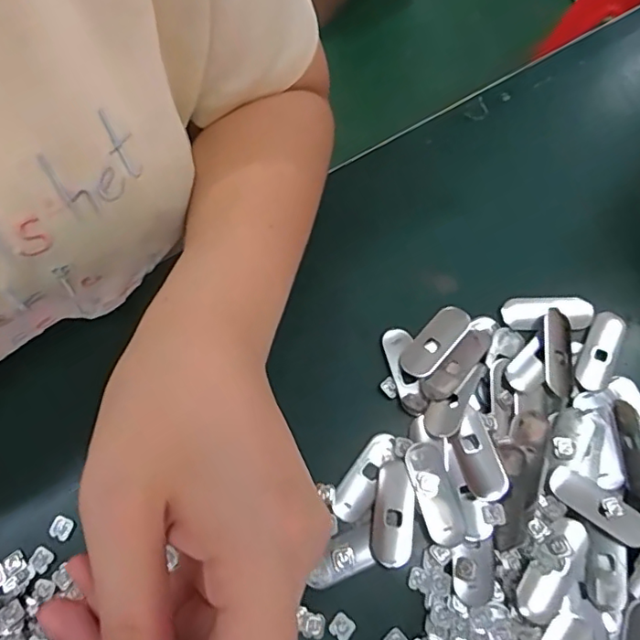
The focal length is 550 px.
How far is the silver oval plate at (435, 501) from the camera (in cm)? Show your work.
Edge pixels: (419, 442), (454, 546)
Real size ≈ 5.5 cm
Size in the image = √((454 - 419)² + (546 - 442)²) = 110 px
Distance from the camera = focal length · real size / size in the image = 550 · 5.5 / 110 = 27.5 cm
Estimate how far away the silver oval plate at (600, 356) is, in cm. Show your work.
Edge pixels: (613, 312), (585, 390)
Real size ≈ 4.6 cm
Size in the image = √((613 - 585)² + (390 - 312)²) = 83 px
Distance from the camera = focal length · real size / size in the image = 550 · 4.6 / 83 = 30.5 cm
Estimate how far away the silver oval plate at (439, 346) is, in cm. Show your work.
Edge pixels: (463, 310), (406, 374)
Real size ≈ 4.8 cm
Size in the image = √((463 - 406)² + (374 - 310)²) = 86 px
Distance from the camera = focal length · real size / size in the image = 550 · 4.8 / 86 = 30.7 cm
